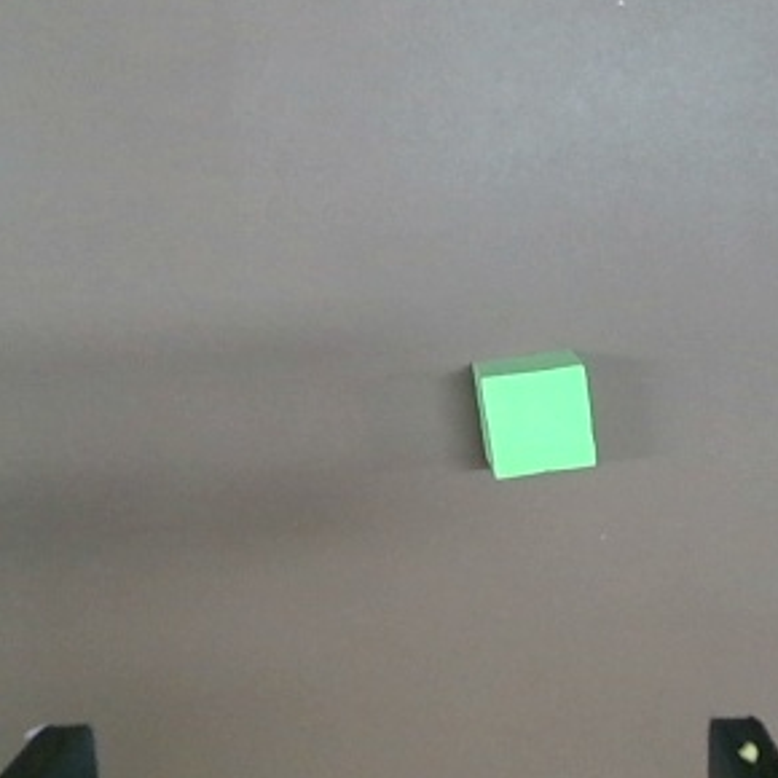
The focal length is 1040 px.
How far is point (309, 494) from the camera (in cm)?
64.7
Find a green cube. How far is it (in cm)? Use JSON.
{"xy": [537, 419], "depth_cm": 58.5}
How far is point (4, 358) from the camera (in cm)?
62.6
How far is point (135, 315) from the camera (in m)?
0.62
